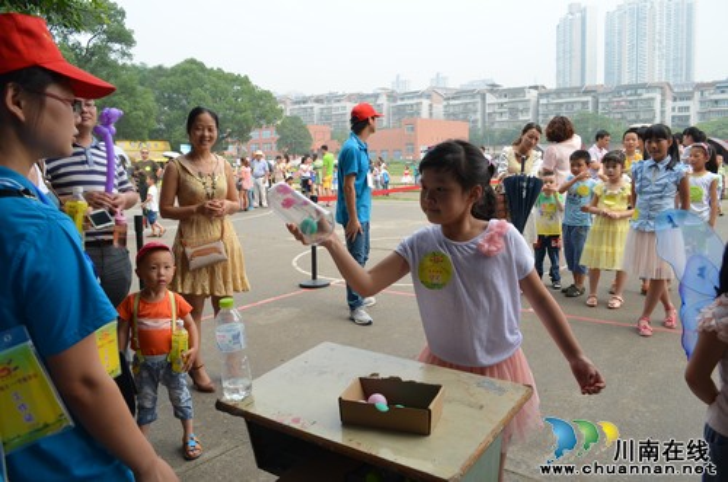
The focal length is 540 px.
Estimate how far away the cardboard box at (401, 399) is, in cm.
161.0
